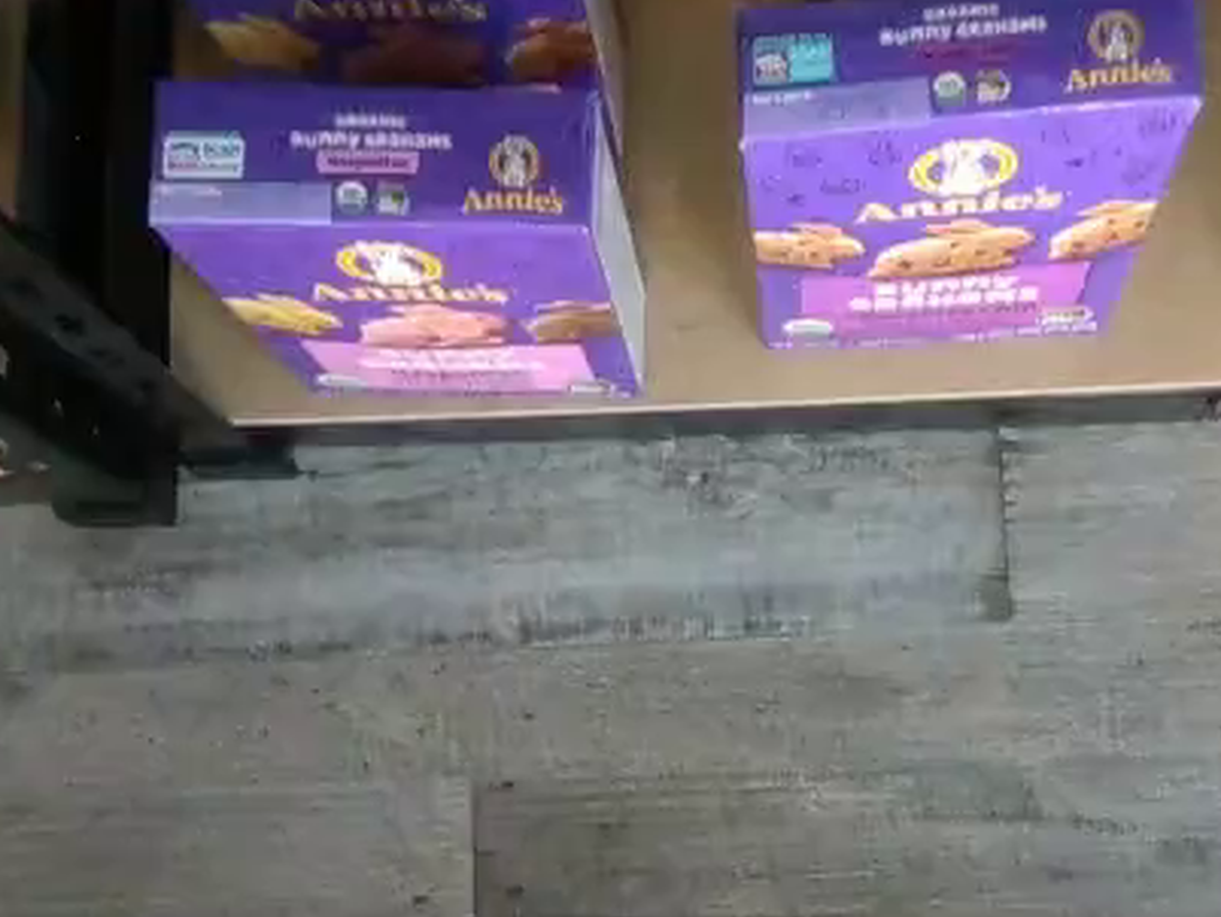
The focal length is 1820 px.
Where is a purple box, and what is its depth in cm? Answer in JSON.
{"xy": [958, 153], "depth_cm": 57.4}
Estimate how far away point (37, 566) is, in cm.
83.9
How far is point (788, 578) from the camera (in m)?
0.810
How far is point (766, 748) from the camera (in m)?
0.797
